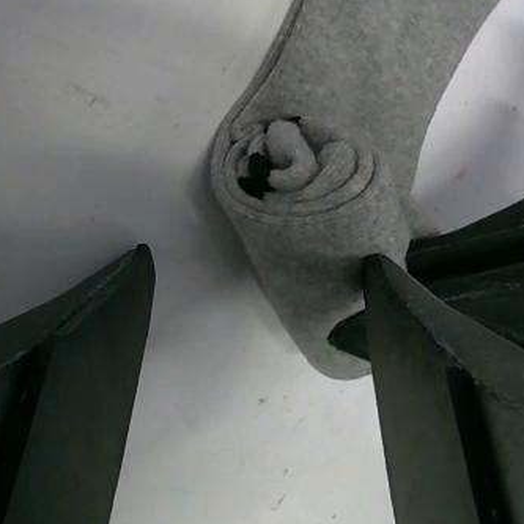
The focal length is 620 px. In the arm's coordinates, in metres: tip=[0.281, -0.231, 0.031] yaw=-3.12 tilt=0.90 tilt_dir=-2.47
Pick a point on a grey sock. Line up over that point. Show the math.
Grey sock: pixel (409, 14)
Going straight down, the gripper lands at: (200, 236)
Offset right in the picture ≈ 0.079 m
Offset up in the picture ≈ 0.052 m
Picture right, in the arm's axes = (cos(yaw), sin(yaw)) = (cos(-3.12), sin(-3.12)) = (-1.000, -0.022)
Picture up, in the arm's axes = (-sin(yaw), cos(yaw)) = (0.022, -1.000)
Move = offset right · picture right + offset up · picture up = 0.079 · (-1.000, -0.022) + 0.052 · (0.022, -1.000) = (-0.078, -0.054) m
Target = tip + move = (0.281, -0.231) + (-0.078, -0.054) = (0.203, -0.285) m
Distance to move = √((-0.078)² + (-0.054)²) = 0.095 m
Already lined up (within 0.02 m)? 0.095 ≥ 0.02, so no
